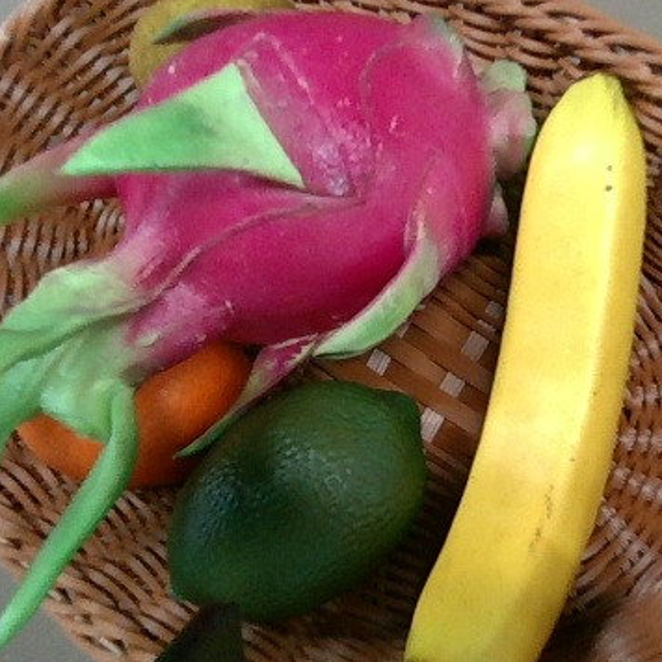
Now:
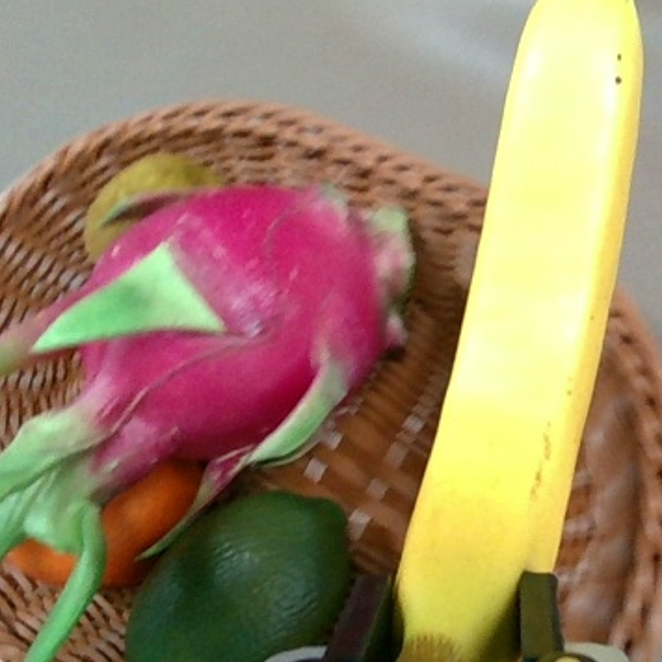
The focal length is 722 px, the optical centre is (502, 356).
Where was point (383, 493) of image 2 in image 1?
[459, 390]
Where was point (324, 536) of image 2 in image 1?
[401, 435]
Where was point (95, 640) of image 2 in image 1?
[132, 545]
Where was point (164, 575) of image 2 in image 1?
[213, 474]
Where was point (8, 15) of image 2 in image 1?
out of view
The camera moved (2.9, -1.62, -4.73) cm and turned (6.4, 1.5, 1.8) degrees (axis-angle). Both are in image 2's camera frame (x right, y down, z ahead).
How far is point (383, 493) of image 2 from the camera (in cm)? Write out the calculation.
Match in image 1: (459, 390)
Lens distortion: small
Without the rotation = (459, 390) rotated by (-6.4, -1.5, -1.8) degrees = (442, 473)
Shift in x = 442 − 383 = 59 px
Pixels from centre = 442 − 502 = -60 px
Depth = (focal length × move right − pixels from centre × move ahead) / shift = (722 × 2.9 − (-60) × (-4.73)) / 59 = (2093.8 − 283.8) / 59 = 1810 / 59 = 30.7 cm
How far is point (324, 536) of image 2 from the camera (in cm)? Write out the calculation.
Match in image 1: (401, 435)
Lens distortion: small
Without the rotation = (401, 435) rotated by (-6.4, -1.5, -1.8) degrees = (383, 522)
Shift in x = 383 − 324 = 59 px
Pixels from centre = 383 − 502 = -119 px
Depth = (focal length × move right − pixels from centre × move ahead) / shift = (722 × 2.9 − (-119) × (-4.73)) / 59 = (2093.8 − 562.87) / 59 = 1530.93 / 59 = 25.9 cm
